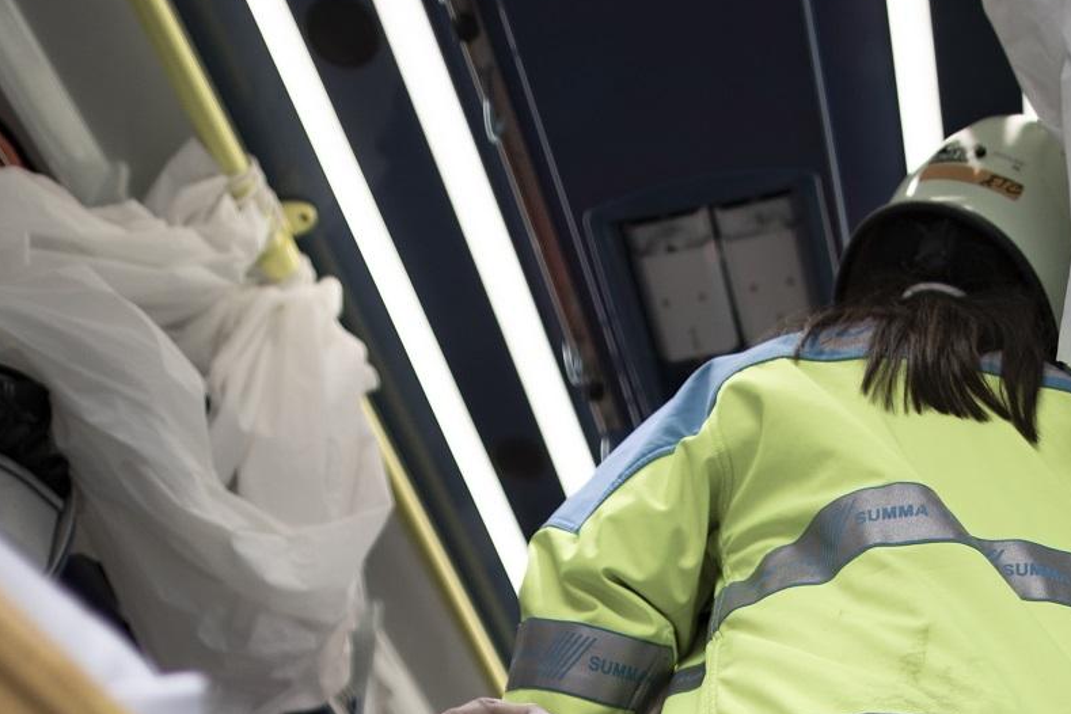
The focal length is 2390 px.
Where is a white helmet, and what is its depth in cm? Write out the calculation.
Pixel: (980, 208)
Edges: (850, 239), (1066, 188)
Span in pixels = sqrt((1066 - 850)^2 + (239 - 188)^2) = 222 px
Real span ≈ 23.3 cm
Distance = focal length * real span / span in pixels = 2390 * 23.3 / 222 = 250.8 cm
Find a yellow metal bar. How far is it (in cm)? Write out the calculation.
Pixel: (437, 558)
Edges: (367, 409), (502, 690)
Span in pixels = sqrt((502 - 367)^2 + (690 - 409)^2) = 312 px
Real span ≈ 41.3 cm
Distance = focal length * real span / span in pixels = 2390 * 41.3 / 312 = 316.4 cm
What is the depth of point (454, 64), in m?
2.683
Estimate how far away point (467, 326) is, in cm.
290.9
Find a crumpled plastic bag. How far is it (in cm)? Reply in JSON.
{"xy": [170, 409], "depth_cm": 233.9}
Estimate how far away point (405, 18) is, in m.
2.640
